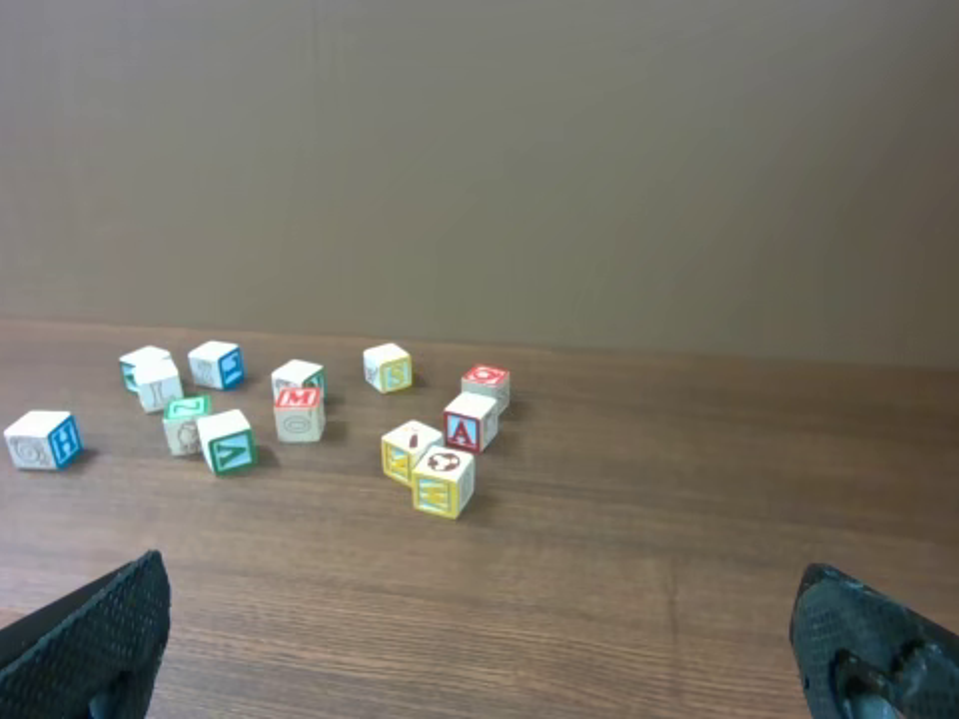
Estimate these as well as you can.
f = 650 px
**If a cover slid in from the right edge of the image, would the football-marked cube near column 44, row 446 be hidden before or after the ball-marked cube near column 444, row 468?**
after

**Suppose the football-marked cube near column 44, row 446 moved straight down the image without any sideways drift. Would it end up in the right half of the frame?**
no

